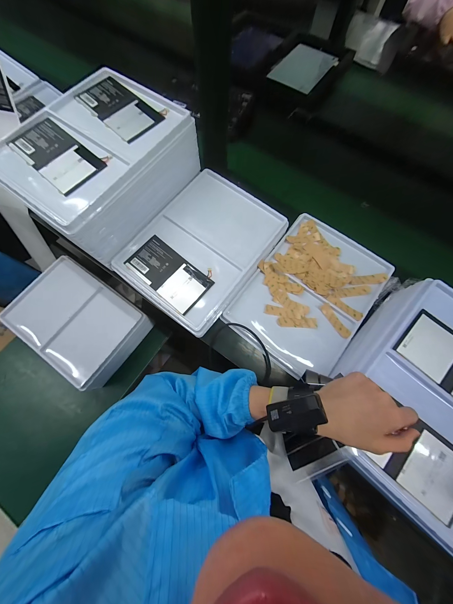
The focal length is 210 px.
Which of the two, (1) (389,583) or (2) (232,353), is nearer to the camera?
(1) (389,583)

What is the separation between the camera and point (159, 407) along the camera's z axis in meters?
0.280

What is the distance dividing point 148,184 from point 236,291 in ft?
0.905

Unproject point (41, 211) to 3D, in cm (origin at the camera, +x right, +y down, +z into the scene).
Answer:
(-30.0, -14.7, 34.1)

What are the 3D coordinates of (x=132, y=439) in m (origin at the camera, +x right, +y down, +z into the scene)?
(-0.106, 0.155, 0.237)

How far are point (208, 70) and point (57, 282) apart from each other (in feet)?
2.129

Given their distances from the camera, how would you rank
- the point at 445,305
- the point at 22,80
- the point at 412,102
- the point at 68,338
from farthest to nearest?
the point at 412,102 > the point at 22,80 > the point at 68,338 > the point at 445,305

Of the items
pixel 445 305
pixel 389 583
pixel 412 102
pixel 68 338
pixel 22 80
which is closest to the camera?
pixel 389 583

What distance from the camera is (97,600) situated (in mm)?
120

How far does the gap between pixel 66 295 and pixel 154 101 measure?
0.569 metres

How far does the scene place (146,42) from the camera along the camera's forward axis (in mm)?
1026

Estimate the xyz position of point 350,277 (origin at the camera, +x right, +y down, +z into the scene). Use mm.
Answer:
(274, -54, 462)

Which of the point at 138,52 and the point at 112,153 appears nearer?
the point at 112,153

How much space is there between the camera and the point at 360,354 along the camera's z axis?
1.222 ft

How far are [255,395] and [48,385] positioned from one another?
2.302ft

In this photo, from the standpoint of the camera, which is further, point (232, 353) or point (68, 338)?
point (68, 338)

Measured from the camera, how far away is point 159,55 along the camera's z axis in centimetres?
106.1

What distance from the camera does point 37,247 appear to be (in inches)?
23.67

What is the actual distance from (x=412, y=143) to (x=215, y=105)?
1.299 m

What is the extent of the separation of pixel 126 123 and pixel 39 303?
0.541 metres

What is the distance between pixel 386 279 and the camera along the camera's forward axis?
0.458 metres

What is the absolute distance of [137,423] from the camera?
26.4cm

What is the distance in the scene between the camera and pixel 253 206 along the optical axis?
47.5 cm
